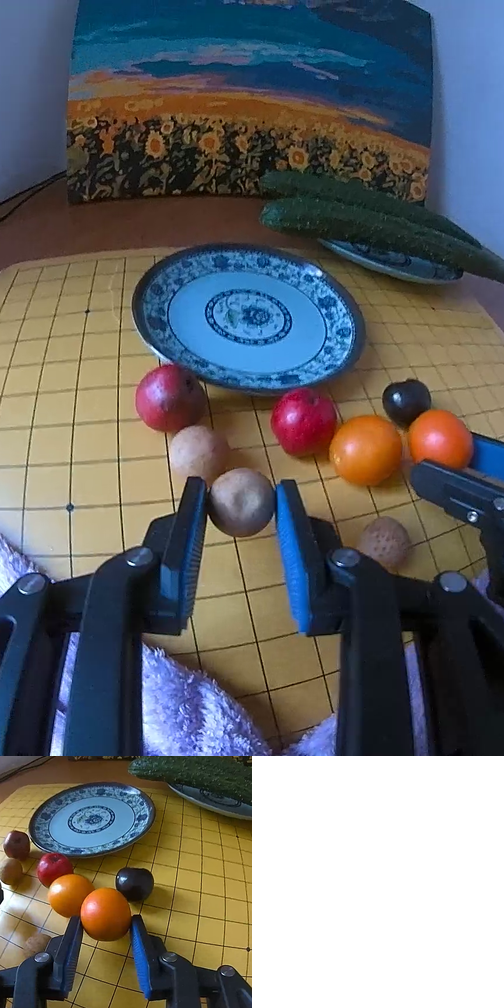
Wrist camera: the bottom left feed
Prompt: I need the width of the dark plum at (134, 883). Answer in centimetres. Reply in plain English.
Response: Maybe 2.8 cm.

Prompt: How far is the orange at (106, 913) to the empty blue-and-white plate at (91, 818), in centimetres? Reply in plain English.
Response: It's about 14.9 cm.

